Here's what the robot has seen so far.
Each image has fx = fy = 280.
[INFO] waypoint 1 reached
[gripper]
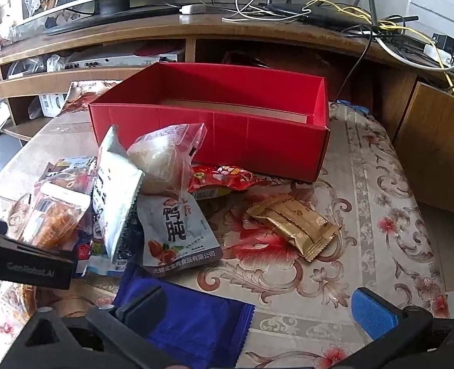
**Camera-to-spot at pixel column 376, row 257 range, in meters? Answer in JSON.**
{"estimate_m": 0.231}

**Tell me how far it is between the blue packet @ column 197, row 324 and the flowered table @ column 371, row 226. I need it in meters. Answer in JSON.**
{"estimate_m": 0.194}

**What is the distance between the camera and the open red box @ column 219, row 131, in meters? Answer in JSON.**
{"estimate_m": 0.294}

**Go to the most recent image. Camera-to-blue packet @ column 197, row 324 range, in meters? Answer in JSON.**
{"estimate_m": 0.187}

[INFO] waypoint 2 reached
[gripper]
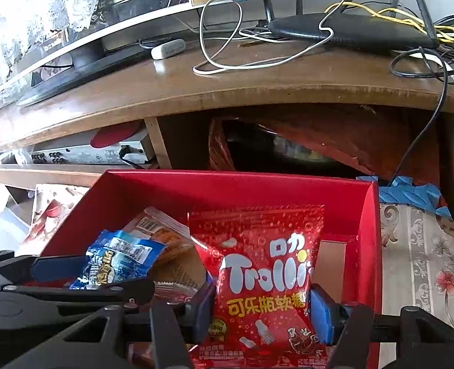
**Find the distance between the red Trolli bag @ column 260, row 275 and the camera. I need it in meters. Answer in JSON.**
{"estimate_m": 0.131}

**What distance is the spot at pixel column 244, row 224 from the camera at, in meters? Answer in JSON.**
{"estimate_m": 0.144}

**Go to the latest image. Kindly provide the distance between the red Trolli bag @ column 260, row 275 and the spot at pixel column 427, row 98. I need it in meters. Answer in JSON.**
{"estimate_m": 0.213}

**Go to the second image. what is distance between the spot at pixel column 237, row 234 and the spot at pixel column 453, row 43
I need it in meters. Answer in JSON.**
{"estimate_m": 0.398}

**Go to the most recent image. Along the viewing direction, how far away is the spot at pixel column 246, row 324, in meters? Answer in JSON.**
{"estimate_m": 0.118}

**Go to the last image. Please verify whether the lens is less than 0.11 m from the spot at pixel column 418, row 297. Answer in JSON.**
{"estimate": false}

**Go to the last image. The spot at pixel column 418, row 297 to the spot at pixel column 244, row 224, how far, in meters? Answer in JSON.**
{"estimate_m": 0.170}

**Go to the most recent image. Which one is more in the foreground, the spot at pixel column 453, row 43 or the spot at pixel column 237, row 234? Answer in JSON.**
{"estimate": "spot at pixel column 237, row 234"}

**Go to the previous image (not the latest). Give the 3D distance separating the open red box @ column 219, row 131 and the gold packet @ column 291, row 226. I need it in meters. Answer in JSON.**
{"estimate_m": 0.124}

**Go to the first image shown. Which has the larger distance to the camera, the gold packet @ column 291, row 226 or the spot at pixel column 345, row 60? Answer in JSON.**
{"estimate": "spot at pixel column 345, row 60"}

